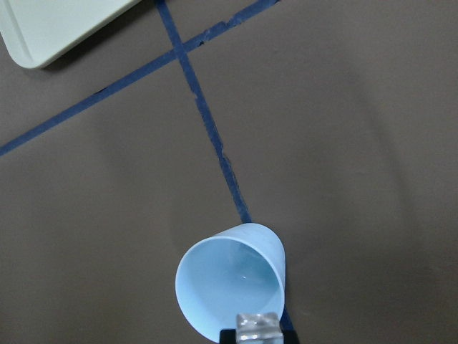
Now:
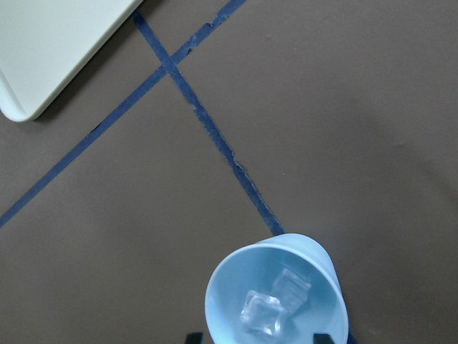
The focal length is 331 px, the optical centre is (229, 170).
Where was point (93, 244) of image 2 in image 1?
[81, 195]
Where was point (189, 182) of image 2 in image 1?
[178, 161]
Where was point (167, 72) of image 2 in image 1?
[177, 57]
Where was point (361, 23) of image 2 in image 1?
[356, 61]
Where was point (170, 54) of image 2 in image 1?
[183, 42]
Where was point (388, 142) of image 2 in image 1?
[352, 168]
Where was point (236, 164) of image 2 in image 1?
[223, 156]
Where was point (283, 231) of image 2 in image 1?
[251, 220]
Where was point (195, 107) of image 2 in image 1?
[196, 96]
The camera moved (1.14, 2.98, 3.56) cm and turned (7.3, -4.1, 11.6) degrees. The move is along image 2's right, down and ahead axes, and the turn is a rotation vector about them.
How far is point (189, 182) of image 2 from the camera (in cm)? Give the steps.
Match in image 1: (178, 161)
Lens distortion: small
Without the rotation = (178, 161) rotated by (-7.3, 4.1, -11.6) degrees = (205, 211)
Parallax in y = 211 - 182 = 29 px
Pixels from centre = 211 - 170 = 41 px
Depth = (focal length * move down - pixels from centre * move ahead) / parallax = (331 * 2.98 - 41 * 3.56) / 29 = (986.38 - 145.96) / 29 = 840.42 / 29 = 29.0 cm
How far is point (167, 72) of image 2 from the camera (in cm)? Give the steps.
Match in image 1: (177, 57)
Lens distortion: small
Without the rotation = (177, 57) rotated by (-7.3, 4.1, -11.6) degrees = (186, 113)
Parallax in y = 113 - 72 = 41 px
Pixels from centre = 113 - 170 = -57 px
Depth = (focal length * move down - pixels from centre * move ahead) / parallax = (331 * 2.98 - (-57) * 3.56) / 41 = (986.38 - (-202.92)) / 41 = 1189.3 / 41 = 29.0 cm
